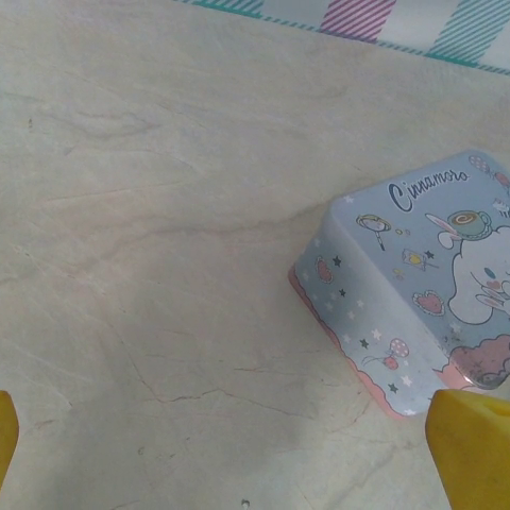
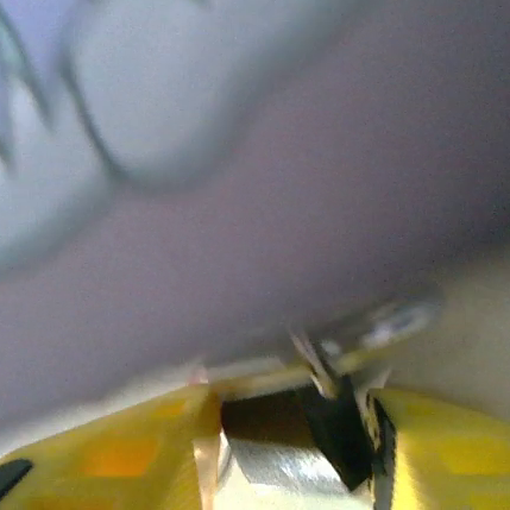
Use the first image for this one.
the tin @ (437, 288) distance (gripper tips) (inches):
7.2
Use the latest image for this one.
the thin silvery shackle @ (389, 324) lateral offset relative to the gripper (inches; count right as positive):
+0.7
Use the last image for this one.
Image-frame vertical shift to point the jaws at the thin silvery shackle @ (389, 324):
up
